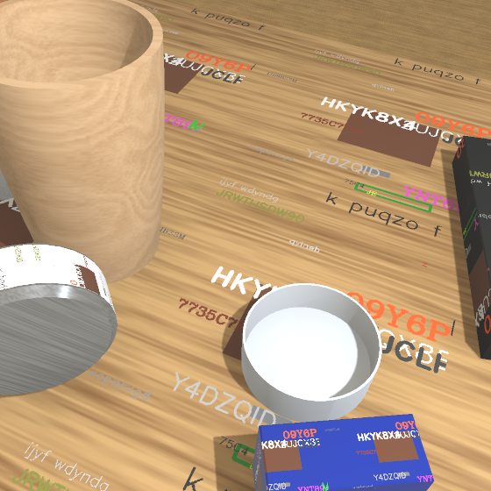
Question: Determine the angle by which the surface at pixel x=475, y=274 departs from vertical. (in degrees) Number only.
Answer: 0

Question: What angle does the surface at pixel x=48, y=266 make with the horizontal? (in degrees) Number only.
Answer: 24

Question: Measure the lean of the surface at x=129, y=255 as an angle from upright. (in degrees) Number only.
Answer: 6

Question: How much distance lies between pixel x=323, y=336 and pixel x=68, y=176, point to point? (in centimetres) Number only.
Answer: 17

